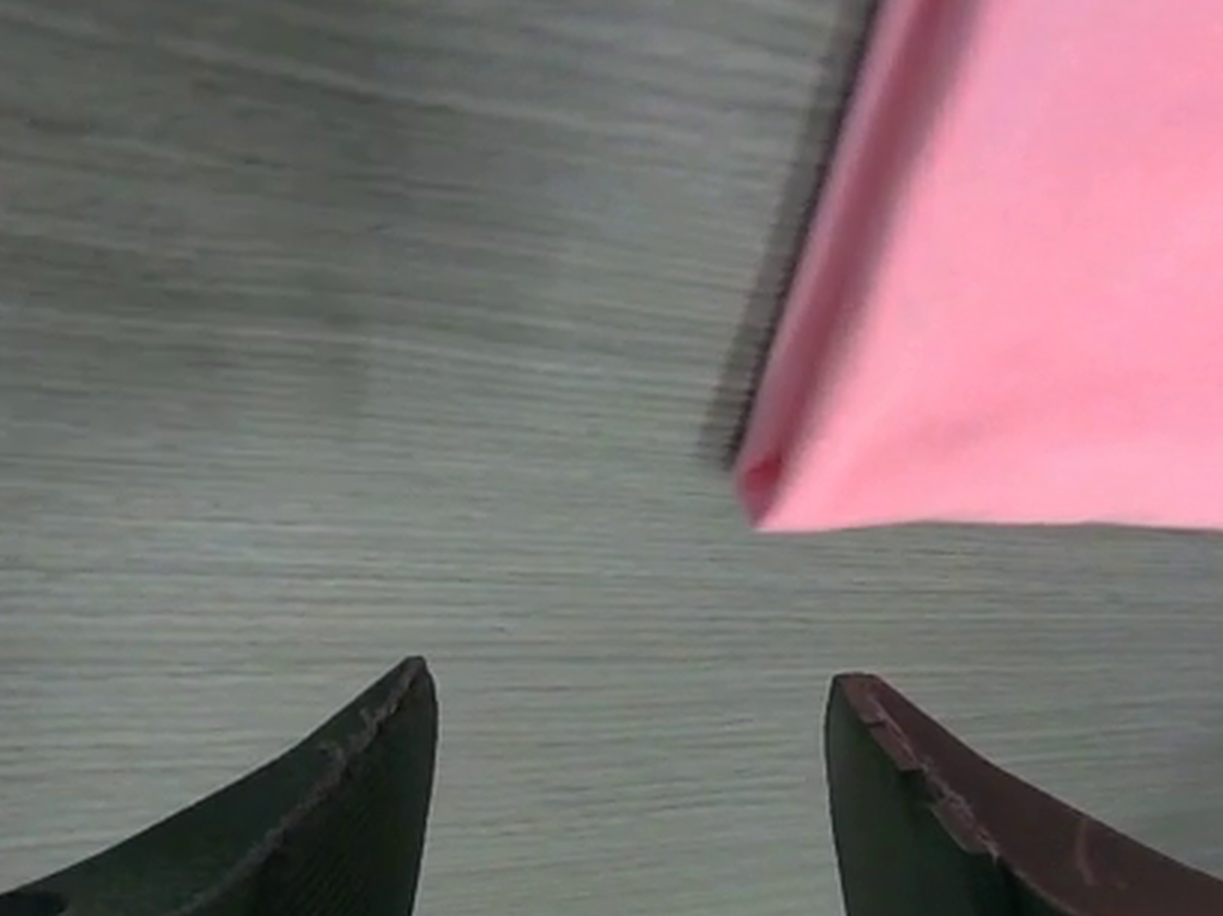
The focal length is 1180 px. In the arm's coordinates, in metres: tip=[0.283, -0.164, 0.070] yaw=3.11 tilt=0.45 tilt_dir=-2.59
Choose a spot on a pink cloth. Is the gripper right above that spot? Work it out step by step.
Pink cloth: at (1215, 222)
Spot straight below the gripper: (515, 467)
Offset right in the picture ≈ 0.125 m
Offset up in the picture ≈ 0.028 m
Picture right, in the arm's axes = (cos(yaw), sin(yaw)) = (cos(3.11), sin(3.11)) = (-1.000, 0.032)
Picture up, in the arm's axes = (-sin(yaw), cos(yaw)) = (-0.032, -1.000)
Move = offset right * picture right + offset up * picture up = 0.125 * (-1.000, 0.032) + 0.028 * (-0.032, -1.000) = (-0.126, -0.024) m
Target = tip + move = (0.283, -0.164) + (-0.126, -0.024) = (0.157, -0.188) m
Length of the move = sqrt((-0.126)^2 + (-0.024)^2) = 0.128 m
Lined up (within 0.02 m)? 0.128 >= 0.02, so no
